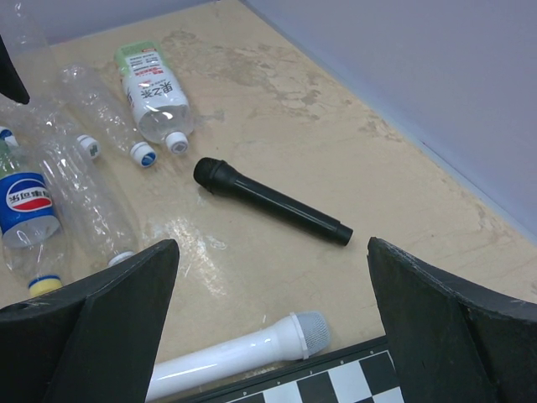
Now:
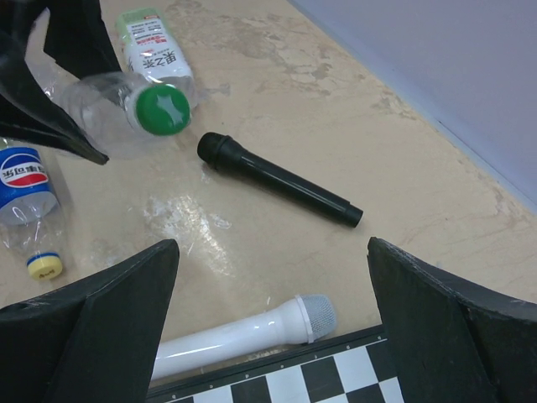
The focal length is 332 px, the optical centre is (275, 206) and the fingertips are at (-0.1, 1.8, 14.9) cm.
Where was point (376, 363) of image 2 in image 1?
[369, 377]
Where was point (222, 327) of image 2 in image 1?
[220, 346]
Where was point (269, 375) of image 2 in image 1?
[266, 392]
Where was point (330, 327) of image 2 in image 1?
[324, 342]
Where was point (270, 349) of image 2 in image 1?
[267, 366]
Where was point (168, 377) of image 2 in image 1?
[167, 397]
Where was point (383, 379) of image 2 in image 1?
[376, 392]
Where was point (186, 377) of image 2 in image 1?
[185, 396]
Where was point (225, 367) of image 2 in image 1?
[223, 385]
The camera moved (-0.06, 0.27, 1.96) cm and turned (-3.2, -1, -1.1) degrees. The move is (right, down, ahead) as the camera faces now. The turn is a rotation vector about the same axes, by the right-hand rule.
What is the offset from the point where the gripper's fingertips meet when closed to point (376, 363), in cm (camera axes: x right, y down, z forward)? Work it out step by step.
In image 1: (369, 377)
Lens distortion: small
Corrected for the turn = (369, 377) rotated by (3.2, 1, 1.1) degrees = (370, 357)
Parallax in x = 370 - 376 = -6 px, too small to triangulate
Estimated depth: about 33.3 cm
Right of the camera: about 10.3 cm
Down from the camera: about 16.0 cm
From the fingertips = (right, down, depth) - fingertips = (10.3, 16.0, 33.3) - (-0.1, 1.8, 14.9) = (10.4, 14.2, 18.4) cm
If I closed now, would that point be between the fingertips? no
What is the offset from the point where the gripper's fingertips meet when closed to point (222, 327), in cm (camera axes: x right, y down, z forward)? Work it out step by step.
In image 1: (220, 346)
Lens distortion: small
Corrected for the turn = (220, 346) rotated by (3.2, 1, 1.1) degrees = (225, 323)
Parallax in y = 323 - 327 = -4 px, too small to triangulate
Estimated depth: about 33.6 cm
Right of the camera: about -5.3 cm
Down from the camera: about 12.4 cm
From the fingertips = (right, down, depth) - fingertips = (-5.3, 12.4, 33.6) - (-0.1, 1.8, 14.9) = (-5.2, 10.6, 18.7) cm
If I closed now, would that point be between the fingertips? no
